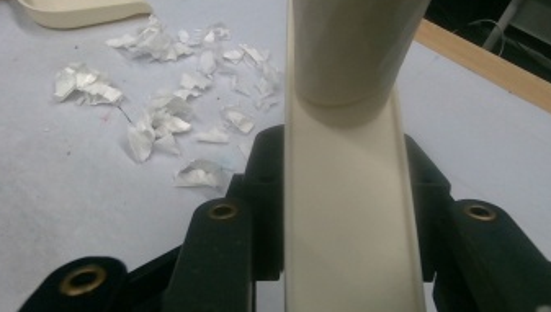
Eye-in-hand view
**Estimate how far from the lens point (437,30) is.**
Its depth is about 43.6cm.

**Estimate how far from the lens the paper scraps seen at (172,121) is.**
Its depth is about 26.7cm.

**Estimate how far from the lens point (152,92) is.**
Its depth is about 28.8cm.

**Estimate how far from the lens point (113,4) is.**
Its depth is about 36.2cm.

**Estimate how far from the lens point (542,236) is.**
Its depth is about 23.6cm.

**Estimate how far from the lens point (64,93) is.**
Its depth is about 27.0cm.

